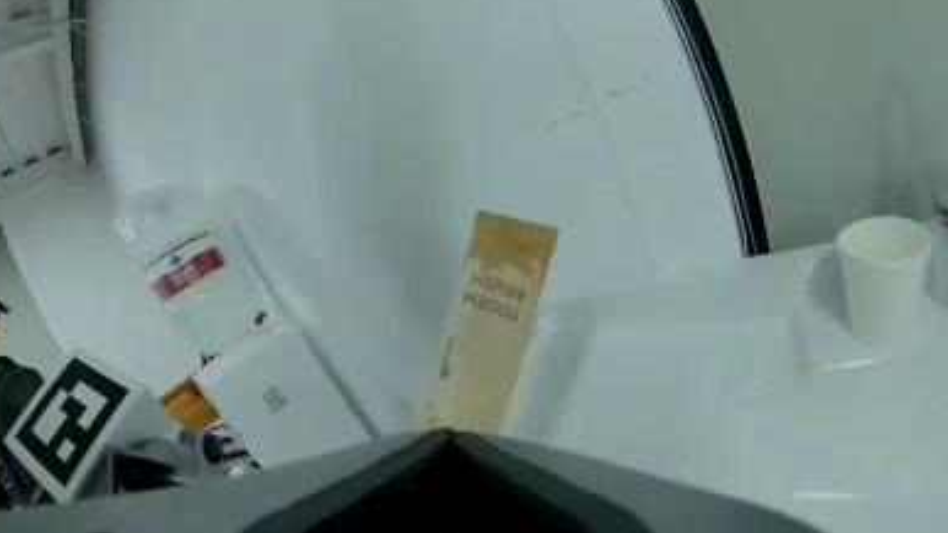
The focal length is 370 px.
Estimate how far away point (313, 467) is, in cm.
8.0
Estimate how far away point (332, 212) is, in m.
0.641
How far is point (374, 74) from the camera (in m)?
0.461
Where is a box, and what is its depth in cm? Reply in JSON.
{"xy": [497, 318], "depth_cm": 19.3}
